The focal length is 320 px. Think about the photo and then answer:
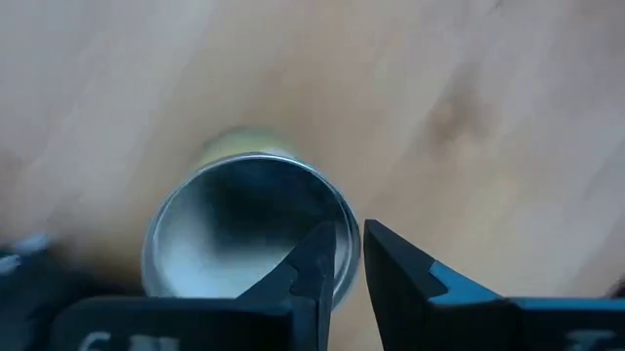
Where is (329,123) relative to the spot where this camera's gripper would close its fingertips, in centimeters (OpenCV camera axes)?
(-0.2, -5.2, 7.8)

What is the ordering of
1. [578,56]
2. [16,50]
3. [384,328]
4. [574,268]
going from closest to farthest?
[384,328] → [16,50] → [578,56] → [574,268]

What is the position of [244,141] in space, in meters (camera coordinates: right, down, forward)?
(-0.041, -0.022, 0.186)

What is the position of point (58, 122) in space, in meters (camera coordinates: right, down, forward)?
(-0.142, -0.031, 0.172)

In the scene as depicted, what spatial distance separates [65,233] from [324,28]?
0.196 m

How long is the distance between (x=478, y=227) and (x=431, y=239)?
3.4 cm

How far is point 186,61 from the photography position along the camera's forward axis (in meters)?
0.170

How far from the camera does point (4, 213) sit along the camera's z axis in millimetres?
183

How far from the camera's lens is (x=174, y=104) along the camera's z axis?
0.576 feet

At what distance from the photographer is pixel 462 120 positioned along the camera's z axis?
19.5 centimetres

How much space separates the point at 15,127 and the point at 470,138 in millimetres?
263

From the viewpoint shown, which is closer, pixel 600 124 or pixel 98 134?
pixel 98 134

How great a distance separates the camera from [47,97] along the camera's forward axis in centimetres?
16.8

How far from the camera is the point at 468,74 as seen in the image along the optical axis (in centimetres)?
18.7

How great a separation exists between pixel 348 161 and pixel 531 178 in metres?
0.129

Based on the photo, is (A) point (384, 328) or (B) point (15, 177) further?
(B) point (15, 177)

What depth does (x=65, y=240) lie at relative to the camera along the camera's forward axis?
0.192 meters

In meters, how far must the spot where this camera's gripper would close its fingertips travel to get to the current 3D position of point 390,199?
0.104

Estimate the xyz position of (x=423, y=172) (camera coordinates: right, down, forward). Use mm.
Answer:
(69, -4, 203)

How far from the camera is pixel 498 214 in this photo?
0.218 m

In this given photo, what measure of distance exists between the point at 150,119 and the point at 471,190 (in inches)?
8.03

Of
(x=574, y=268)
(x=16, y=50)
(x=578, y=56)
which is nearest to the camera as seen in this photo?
(x=16, y=50)

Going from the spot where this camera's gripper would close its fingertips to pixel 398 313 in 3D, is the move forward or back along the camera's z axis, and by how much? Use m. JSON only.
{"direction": "back", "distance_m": 0.040}

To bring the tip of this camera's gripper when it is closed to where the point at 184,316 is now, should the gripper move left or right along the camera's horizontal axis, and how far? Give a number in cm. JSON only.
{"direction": "left", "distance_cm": 2.5}

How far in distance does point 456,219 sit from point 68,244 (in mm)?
250

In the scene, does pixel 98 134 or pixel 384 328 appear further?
pixel 98 134

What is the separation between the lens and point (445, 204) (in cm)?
21.1
